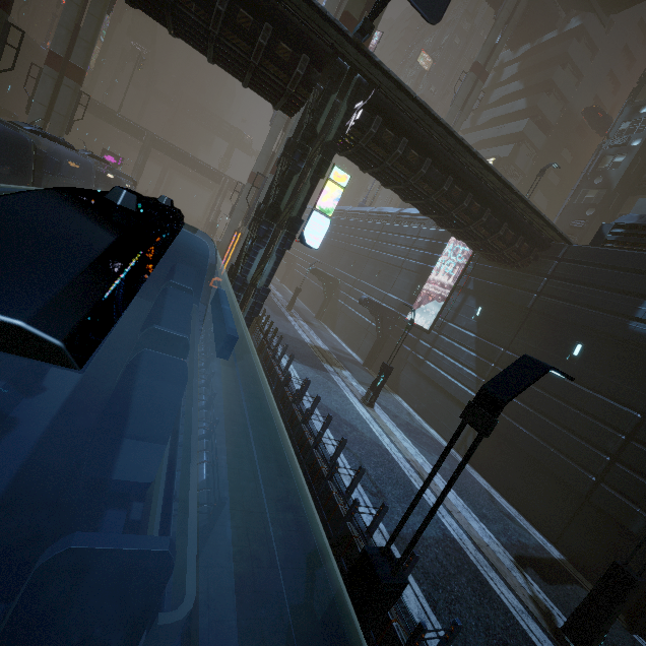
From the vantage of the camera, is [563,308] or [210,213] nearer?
[563,308]

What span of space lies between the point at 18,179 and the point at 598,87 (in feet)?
184

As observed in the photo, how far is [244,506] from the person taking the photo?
23.7ft

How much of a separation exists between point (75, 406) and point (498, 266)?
2094 cm

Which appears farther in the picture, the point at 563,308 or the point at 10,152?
the point at 563,308

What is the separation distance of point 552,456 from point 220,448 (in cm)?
1329

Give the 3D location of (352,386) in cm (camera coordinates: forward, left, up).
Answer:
(1921, -179, -374)

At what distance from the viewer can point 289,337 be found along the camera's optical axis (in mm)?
22857

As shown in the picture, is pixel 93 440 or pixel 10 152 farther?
pixel 10 152

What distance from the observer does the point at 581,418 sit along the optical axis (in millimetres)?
13044

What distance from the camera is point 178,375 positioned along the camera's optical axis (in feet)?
8.46

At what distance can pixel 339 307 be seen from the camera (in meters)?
33.6

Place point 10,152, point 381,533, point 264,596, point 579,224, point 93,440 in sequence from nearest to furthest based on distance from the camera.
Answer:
point 93,440 < point 264,596 < point 381,533 < point 10,152 < point 579,224

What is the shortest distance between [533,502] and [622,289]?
9.57 metres

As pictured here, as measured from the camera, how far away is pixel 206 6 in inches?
374

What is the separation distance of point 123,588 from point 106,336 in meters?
1.00

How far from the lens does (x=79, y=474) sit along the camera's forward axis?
8.11ft

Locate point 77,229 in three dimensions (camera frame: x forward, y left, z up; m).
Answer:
(1.23, 0.92, 0.36)

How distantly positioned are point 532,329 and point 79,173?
2632cm

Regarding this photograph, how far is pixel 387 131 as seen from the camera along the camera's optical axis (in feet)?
40.0

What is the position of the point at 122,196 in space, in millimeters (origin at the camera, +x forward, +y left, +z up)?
(1992, 1227, 776)

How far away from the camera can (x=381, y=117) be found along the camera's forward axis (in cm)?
1204

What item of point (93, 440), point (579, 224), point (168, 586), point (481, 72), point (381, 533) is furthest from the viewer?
point (481, 72)
